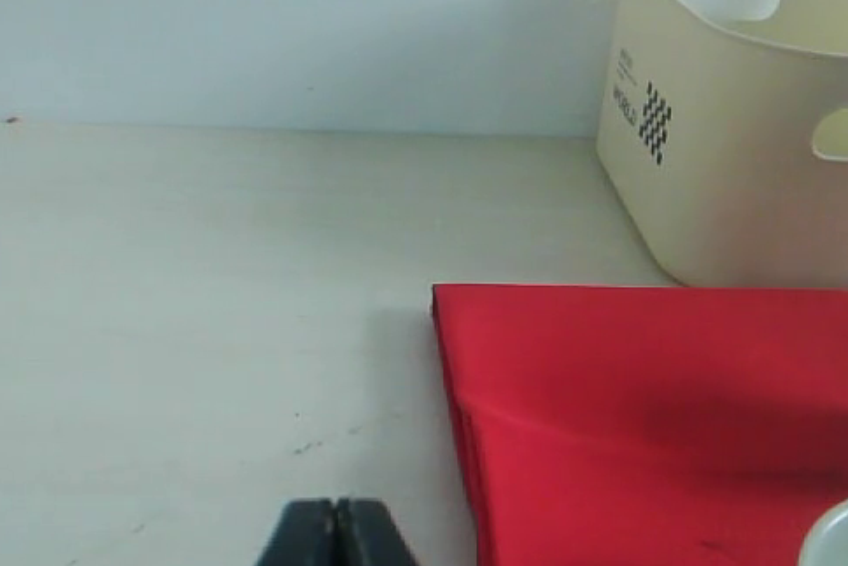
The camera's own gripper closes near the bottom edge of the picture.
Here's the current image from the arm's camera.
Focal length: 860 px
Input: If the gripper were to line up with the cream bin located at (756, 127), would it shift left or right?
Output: right
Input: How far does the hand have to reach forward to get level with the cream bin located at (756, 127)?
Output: about 0.34 m
